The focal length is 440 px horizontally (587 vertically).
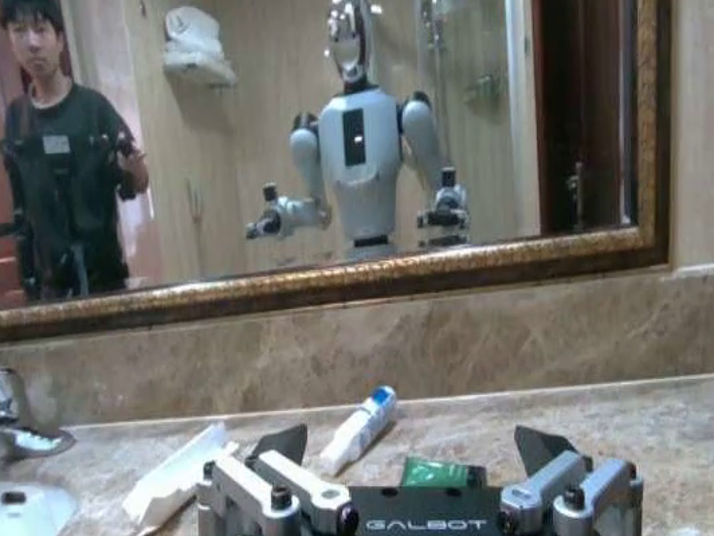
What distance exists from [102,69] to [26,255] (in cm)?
95.2

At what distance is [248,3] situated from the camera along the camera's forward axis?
9.609 ft

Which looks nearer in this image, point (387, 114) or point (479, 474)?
point (479, 474)

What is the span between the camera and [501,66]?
106.03 inches

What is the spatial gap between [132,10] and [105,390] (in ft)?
6.589

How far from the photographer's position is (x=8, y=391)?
2.402 feet

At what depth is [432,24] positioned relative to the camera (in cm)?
288.6

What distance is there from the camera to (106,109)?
1.752 meters

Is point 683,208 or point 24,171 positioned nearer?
point 683,208

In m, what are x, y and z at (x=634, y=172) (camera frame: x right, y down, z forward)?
(0.369, -0.095, 0.559)

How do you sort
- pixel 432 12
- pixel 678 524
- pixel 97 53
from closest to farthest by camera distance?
1. pixel 678 524
2. pixel 97 53
3. pixel 432 12

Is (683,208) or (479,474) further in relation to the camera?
(683,208)

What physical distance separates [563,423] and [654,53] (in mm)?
372

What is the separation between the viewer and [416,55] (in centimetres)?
293.6

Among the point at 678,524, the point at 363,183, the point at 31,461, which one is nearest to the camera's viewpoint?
the point at 678,524

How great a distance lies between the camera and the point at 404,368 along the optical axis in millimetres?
682

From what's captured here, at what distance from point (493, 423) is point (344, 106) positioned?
1.078 metres

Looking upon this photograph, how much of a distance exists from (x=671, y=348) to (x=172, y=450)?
2.465ft

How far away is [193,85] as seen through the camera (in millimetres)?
2792

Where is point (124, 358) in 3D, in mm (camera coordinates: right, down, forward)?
(-406, 119, 792)

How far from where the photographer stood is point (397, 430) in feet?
2.024

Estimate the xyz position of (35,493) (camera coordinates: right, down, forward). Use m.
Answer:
(-0.506, 0.268, 0.716)

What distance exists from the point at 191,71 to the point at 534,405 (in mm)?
2601
